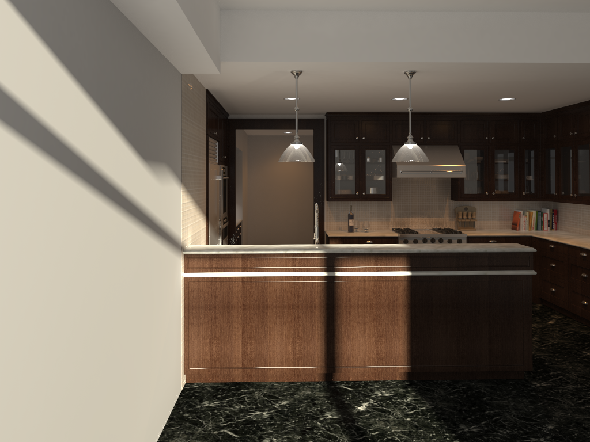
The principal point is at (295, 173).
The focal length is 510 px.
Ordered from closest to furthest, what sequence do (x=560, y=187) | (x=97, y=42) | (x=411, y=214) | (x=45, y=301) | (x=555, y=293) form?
(x=45, y=301), (x=97, y=42), (x=555, y=293), (x=560, y=187), (x=411, y=214)

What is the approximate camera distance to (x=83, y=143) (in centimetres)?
204

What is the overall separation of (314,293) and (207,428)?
1269mm

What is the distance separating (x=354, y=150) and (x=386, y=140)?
1.53ft

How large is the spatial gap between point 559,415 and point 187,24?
3.58 meters

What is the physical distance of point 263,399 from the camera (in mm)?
3830

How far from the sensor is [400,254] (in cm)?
412

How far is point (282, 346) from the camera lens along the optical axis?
409cm

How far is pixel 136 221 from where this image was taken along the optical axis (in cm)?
276

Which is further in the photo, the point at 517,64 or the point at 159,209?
the point at 517,64

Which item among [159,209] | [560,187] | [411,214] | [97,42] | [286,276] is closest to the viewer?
[97,42]

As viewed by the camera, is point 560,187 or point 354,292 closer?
point 354,292

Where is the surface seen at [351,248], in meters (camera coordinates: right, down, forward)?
(0.45, 0.61, 4.11)

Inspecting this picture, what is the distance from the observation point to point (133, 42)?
107 inches

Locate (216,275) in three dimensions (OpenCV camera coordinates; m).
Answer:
(-0.62, 0.82, 4.06)

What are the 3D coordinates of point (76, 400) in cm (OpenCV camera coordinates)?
(-84, 88, 196)

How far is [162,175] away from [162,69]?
0.70 metres

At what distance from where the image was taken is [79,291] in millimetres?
1990

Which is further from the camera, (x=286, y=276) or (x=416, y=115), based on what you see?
(x=416, y=115)

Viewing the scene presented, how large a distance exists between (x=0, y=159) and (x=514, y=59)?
3.80m

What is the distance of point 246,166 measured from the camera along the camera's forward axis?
10554mm

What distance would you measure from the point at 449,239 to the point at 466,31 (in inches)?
136

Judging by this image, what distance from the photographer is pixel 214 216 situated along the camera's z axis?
5850 millimetres
